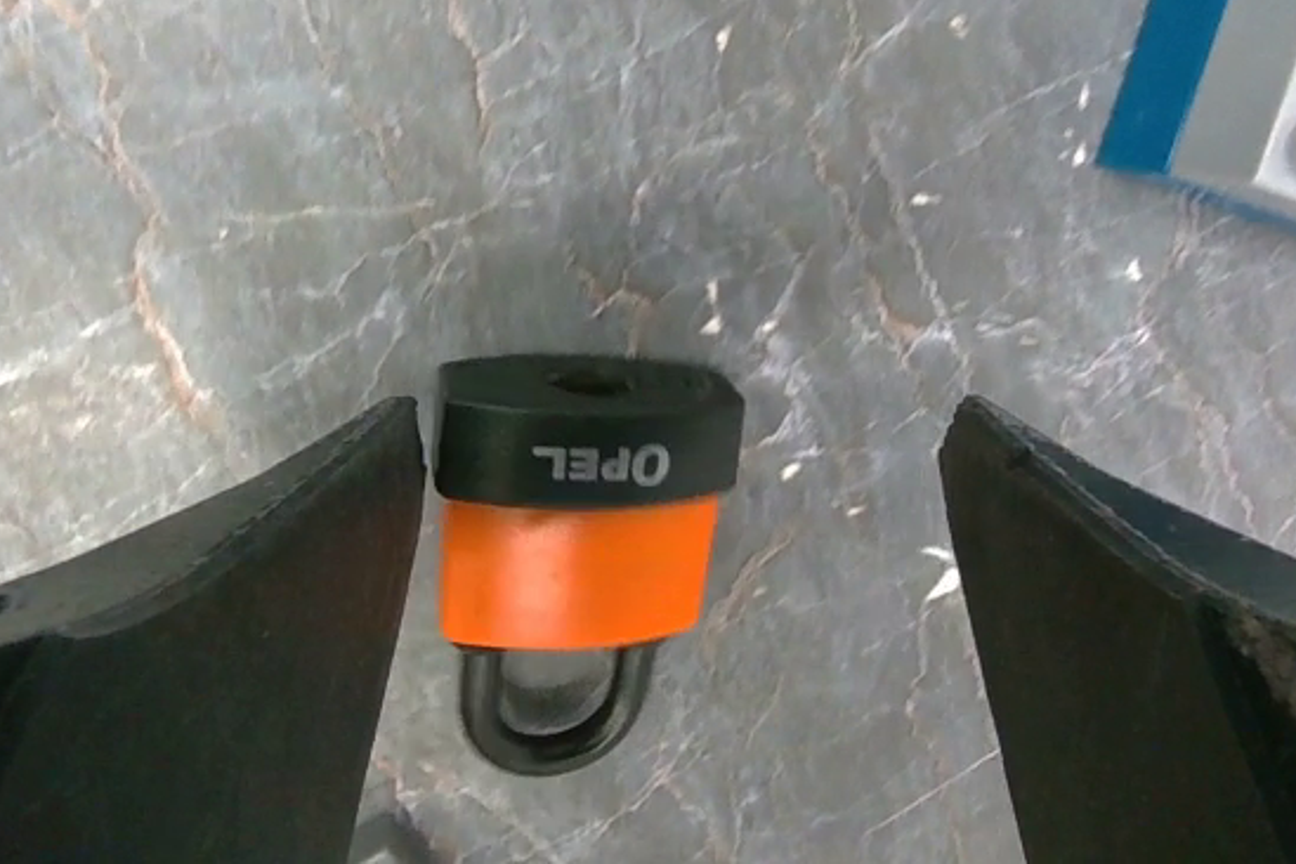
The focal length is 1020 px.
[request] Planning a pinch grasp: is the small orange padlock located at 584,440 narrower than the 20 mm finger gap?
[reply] no
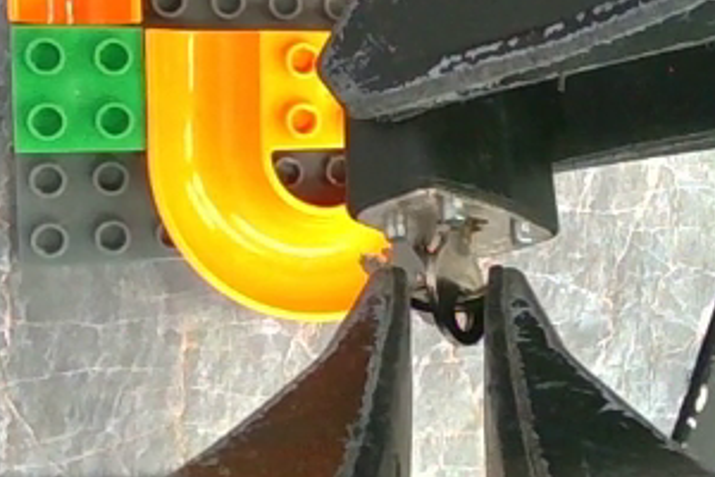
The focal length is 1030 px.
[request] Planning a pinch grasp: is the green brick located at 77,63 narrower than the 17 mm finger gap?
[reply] no
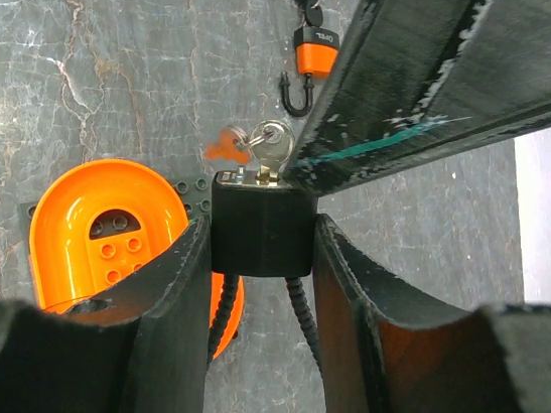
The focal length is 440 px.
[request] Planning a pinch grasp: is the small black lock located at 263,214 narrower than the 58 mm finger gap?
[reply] yes
